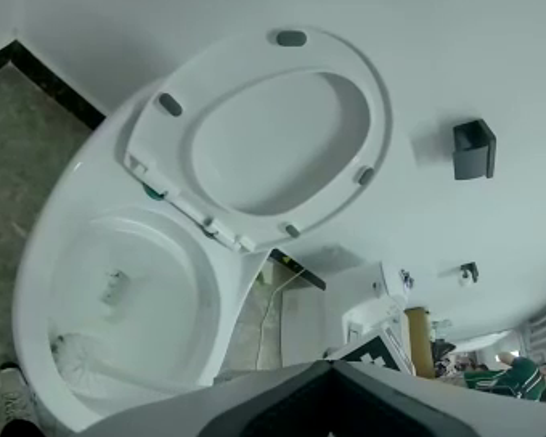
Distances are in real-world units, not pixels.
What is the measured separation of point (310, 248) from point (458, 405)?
1.22m

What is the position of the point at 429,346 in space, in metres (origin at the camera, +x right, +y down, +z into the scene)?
(1.396, 1.173, 1.735)

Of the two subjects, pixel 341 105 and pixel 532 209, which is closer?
pixel 341 105

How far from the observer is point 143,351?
454mm

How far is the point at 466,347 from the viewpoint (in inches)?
112.40

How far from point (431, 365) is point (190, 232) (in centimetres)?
229.4

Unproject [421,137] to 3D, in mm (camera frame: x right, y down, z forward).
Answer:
(461, -273, 670)

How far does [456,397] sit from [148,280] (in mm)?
632

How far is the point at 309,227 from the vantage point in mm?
517

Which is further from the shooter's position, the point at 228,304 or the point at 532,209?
the point at 532,209

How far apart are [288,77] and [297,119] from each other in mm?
73

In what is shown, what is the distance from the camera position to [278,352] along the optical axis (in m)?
1.16

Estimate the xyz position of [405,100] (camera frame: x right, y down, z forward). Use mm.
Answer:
(358, -347, 593)

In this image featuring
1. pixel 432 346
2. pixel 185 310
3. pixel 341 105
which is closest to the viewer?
pixel 341 105

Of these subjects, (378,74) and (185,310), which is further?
(185,310)

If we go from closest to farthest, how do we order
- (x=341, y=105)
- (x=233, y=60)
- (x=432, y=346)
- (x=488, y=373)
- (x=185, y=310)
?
(x=233, y=60), (x=341, y=105), (x=185, y=310), (x=488, y=373), (x=432, y=346)

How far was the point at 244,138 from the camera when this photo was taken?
1.363 ft

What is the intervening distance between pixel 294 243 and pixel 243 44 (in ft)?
3.34

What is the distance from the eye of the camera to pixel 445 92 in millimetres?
542

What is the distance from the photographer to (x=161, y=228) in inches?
19.81

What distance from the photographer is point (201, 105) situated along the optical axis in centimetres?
35.0

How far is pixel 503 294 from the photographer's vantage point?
155.9 centimetres

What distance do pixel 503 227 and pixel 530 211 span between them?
0.17 metres
